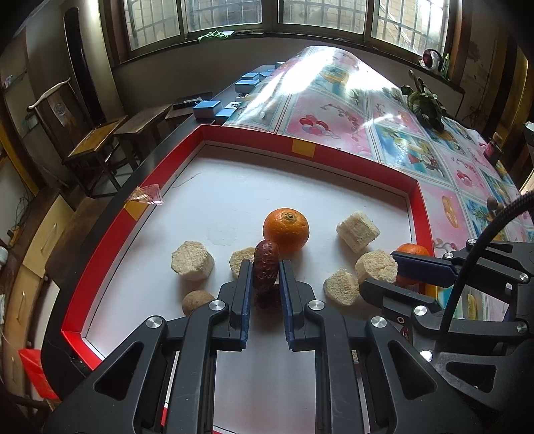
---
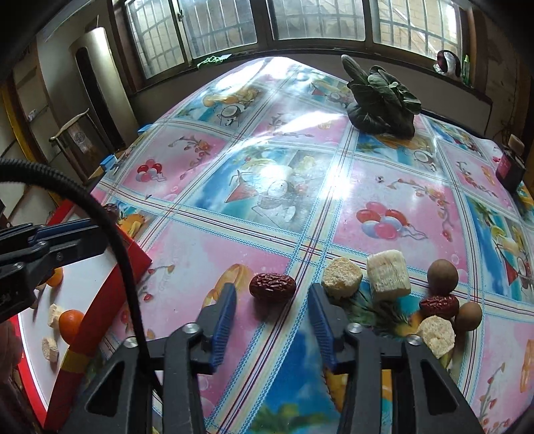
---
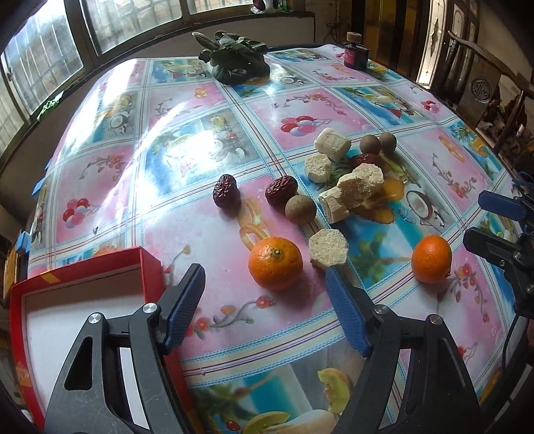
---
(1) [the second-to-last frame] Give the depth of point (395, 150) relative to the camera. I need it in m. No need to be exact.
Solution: Roughly 0.22 metres.
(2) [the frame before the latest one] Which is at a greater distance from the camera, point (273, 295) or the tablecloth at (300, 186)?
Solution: The tablecloth at (300, 186).
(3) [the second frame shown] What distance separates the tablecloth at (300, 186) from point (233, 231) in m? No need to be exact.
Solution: Roughly 0.08 metres.
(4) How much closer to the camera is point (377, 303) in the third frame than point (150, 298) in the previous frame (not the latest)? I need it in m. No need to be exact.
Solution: 0.02 metres.
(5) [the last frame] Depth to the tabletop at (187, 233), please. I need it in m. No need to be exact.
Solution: Roughly 0.16 metres.
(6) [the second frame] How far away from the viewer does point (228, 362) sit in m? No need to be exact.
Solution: Roughly 0.11 metres.
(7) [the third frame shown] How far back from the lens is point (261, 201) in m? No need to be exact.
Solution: Roughly 0.17 metres.
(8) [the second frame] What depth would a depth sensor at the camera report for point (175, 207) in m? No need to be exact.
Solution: Roughly 0.20 metres.
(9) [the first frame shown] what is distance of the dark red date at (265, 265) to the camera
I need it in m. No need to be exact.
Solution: Roughly 0.12 metres.
